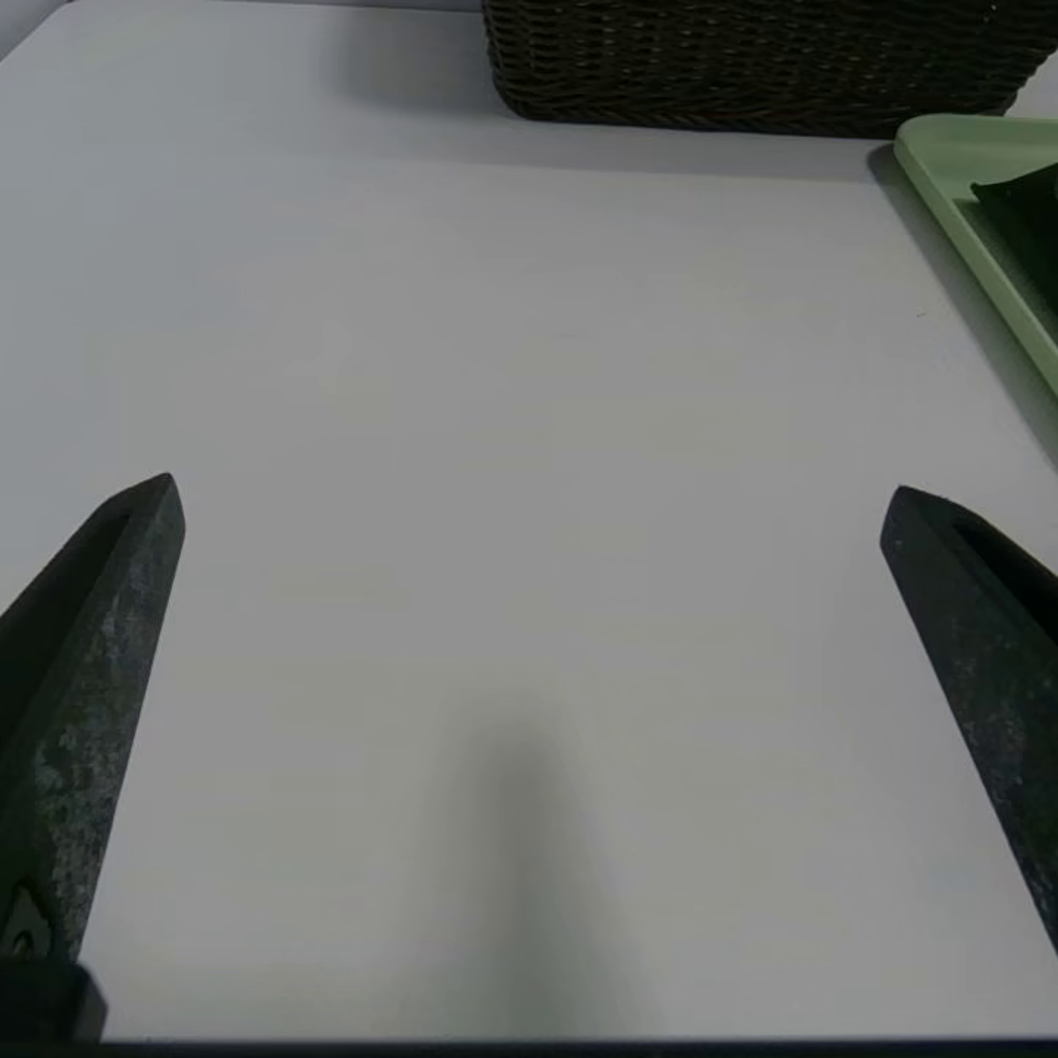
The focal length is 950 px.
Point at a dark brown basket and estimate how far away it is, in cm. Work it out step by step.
Pixel: (820, 68)
Edges: (494, 69), (1036, 69)
Span in pixels = 1036 - 494 = 542 px
Real span ≈ 23.6 cm
Distance = focal length · real span / span in pixels = 950 · 23.6 / 542 = 41.4 cm
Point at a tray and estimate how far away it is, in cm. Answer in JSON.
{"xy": [958, 152], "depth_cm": 41.9}
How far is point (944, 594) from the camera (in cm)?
10.9
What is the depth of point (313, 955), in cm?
16.7
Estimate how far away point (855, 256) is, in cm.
35.3
